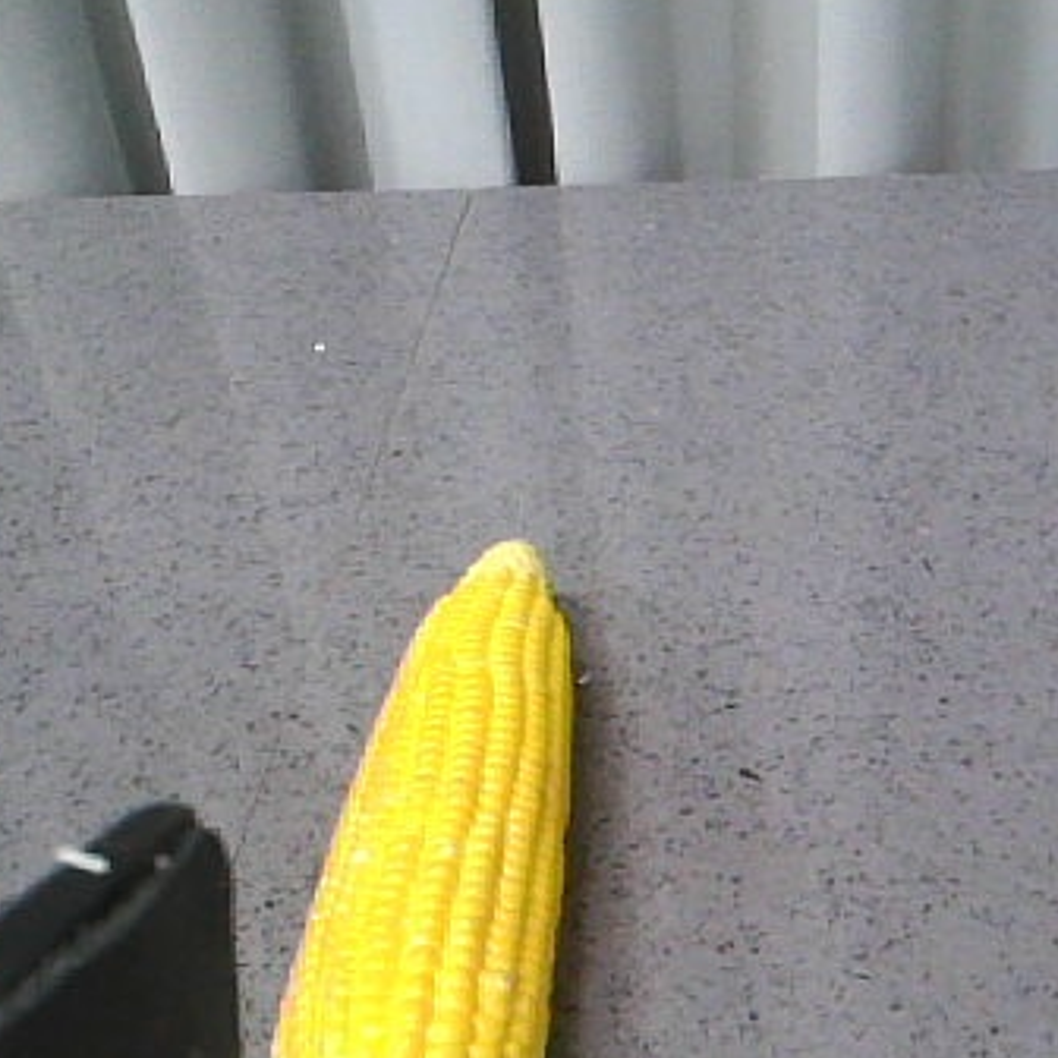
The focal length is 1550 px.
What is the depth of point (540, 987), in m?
0.305
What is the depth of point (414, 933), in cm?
29.5
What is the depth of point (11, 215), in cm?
68.2
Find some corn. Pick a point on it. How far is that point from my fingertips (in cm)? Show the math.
Where the fingertips would meet: pixel (738, 905), depth: about 11.7 cm
Corn: pixel (410, 1037), depth: about 27.8 cm
Forward = object depth - fingertip depth = 27.8 - 11.7 = 16.1 cm
Right of the fingertips: about -5.4 cm
Down from the fingertips: about 6.7 cm
Distance = sqrt(forward^2 + right^2 + down^2) = sqrt(16.1^2 + (-5.4)^2 + 6.7^2) = 18.3 cm
